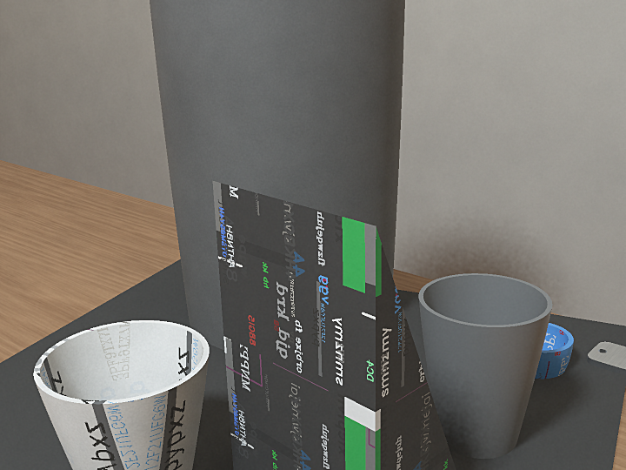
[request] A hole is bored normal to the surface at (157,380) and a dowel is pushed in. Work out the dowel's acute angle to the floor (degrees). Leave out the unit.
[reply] 12
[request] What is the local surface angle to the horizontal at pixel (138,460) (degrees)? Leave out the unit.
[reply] 78
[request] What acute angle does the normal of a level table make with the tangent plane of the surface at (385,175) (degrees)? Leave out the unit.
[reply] 2
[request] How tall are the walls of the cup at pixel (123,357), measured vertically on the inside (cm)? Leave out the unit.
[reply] 5.1
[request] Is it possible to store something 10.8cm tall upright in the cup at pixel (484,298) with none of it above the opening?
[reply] no
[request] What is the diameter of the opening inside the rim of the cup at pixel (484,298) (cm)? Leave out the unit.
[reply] 4.6
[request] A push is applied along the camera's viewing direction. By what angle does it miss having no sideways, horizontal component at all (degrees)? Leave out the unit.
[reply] 71
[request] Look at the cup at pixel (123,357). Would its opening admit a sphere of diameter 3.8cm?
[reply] yes
